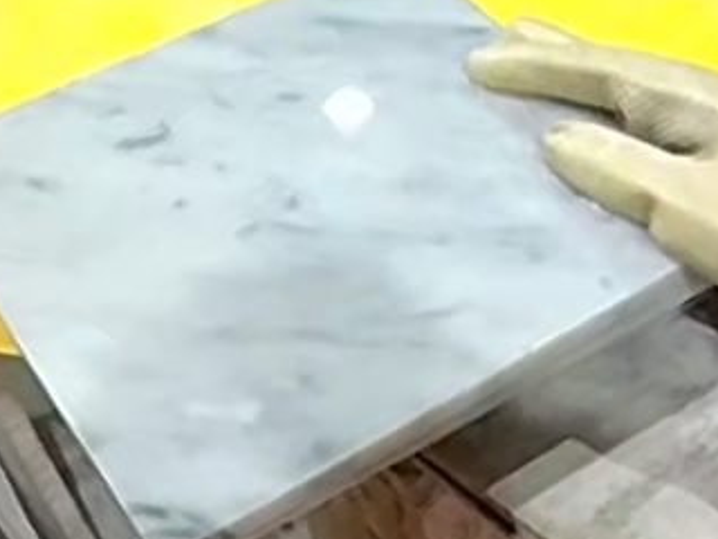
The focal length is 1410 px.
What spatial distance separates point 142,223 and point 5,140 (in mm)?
68

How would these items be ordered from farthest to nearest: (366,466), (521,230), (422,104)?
1. (422,104)
2. (521,230)
3. (366,466)

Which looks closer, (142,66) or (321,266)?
(321,266)

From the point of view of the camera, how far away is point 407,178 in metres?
0.456

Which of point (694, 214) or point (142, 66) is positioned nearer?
point (694, 214)

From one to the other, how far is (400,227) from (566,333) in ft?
0.221

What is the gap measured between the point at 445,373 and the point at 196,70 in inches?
6.49

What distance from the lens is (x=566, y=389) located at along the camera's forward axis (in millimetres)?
438

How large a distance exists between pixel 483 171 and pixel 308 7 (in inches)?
4.44

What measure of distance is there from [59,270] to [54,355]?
0.036 m

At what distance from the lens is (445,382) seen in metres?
0.400

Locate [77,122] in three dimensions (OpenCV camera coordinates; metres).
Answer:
(-0.096, -0.050, 0.496)

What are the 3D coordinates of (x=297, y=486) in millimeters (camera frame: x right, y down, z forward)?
(-16, 58, 381)

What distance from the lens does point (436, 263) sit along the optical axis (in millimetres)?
430

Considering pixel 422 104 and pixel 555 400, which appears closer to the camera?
pixel 555 400

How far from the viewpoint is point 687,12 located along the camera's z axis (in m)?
0.572

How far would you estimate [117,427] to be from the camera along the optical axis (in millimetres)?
399

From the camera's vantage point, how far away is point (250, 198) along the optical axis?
18.04 inches

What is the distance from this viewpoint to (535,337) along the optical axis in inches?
15.93

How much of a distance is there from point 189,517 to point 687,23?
0.312m

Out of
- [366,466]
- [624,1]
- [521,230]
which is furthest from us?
[624,1]

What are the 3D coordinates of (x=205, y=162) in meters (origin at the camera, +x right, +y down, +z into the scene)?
(-0.050, -0.035, 0.473)

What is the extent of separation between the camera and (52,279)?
44.5 centimetres
